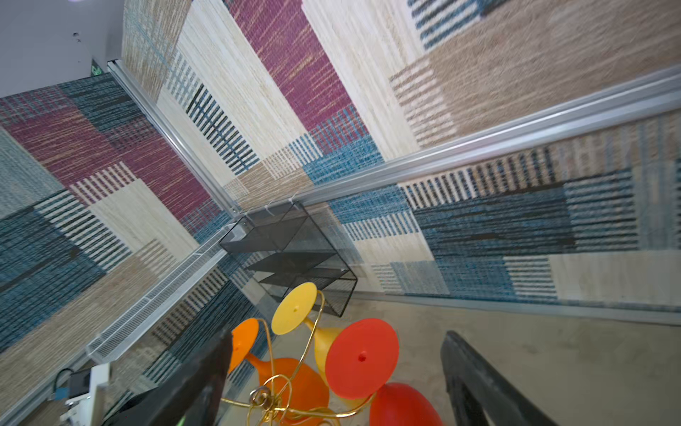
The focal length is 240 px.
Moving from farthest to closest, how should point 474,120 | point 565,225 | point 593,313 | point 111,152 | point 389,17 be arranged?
1. point 111,152
2. point 593,313
3. point 565,225
4. point 474,120
5. point 389,17

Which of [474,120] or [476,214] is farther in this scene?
[476,214]

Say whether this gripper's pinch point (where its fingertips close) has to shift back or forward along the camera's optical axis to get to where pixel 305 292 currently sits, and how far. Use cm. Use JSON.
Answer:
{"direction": "forward", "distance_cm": 24.1}

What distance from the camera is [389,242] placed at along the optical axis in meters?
0.629

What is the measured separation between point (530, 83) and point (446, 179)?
7.03 inches

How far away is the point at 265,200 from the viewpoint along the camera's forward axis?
2.552ft

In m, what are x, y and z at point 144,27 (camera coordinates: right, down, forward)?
(-0.454, -0.404, 0.565)

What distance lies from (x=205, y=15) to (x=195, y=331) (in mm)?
802

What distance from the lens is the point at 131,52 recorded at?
0.648 meters

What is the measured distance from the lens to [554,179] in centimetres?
37.1

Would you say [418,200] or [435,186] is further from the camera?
[418,200]

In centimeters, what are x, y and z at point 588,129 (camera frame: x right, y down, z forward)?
(26.3, -7.9, 24.9)

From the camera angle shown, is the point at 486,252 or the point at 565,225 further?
the point at 486,252

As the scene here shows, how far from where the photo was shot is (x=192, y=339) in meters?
0.756

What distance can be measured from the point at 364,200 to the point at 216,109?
0.442 metres

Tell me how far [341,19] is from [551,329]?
0.623 meters

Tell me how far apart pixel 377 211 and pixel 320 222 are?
202 mm

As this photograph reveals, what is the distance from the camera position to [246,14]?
0.424 m

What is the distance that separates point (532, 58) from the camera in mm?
299

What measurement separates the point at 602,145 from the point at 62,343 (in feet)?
3.623

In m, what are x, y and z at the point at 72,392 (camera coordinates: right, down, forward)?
(-0.380, 0.244, 0.342)

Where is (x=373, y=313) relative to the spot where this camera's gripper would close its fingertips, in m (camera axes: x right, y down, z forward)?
(0.109, 0.233, 0.611)

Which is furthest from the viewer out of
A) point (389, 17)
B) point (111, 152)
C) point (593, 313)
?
point (111, 152)

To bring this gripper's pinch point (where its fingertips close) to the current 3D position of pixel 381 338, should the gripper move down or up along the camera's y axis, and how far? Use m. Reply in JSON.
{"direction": "down", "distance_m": 0.065}

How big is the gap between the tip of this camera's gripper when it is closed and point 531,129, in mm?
319

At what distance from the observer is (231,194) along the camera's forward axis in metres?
0.860

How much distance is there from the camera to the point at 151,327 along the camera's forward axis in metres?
0.686
